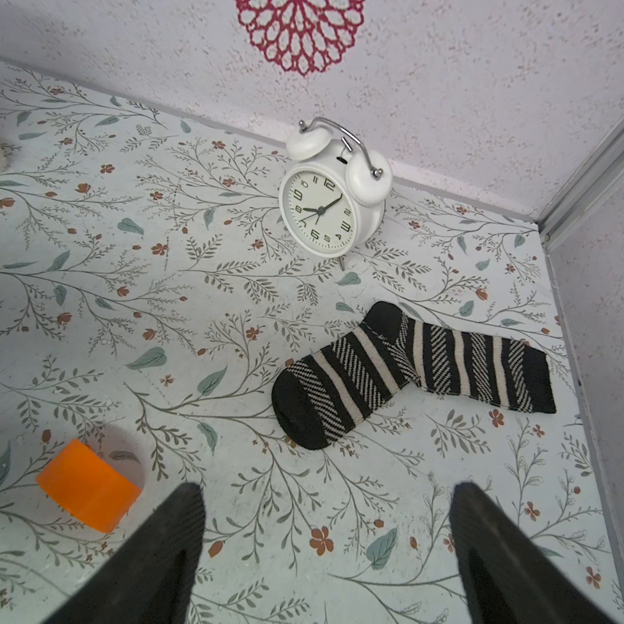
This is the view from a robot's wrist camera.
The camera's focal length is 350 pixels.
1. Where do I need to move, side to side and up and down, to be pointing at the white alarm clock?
right by 6 millimeters; up by 30 millimeters
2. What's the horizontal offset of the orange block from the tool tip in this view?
left by 169 millimeters
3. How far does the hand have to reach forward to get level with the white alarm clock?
around 304 millimeters
